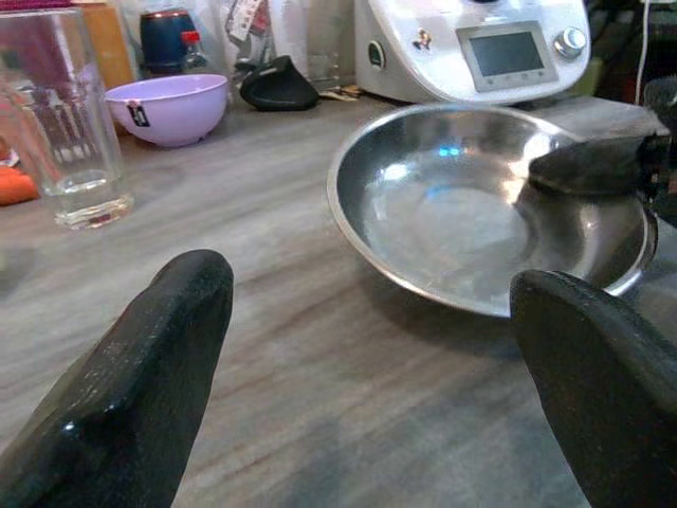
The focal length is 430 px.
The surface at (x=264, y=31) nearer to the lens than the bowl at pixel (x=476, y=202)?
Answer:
Nope
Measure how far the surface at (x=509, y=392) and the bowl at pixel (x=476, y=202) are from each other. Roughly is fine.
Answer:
Approx. 13 cm
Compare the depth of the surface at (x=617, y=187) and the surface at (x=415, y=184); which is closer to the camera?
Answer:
The surface at (x=617, y=187)
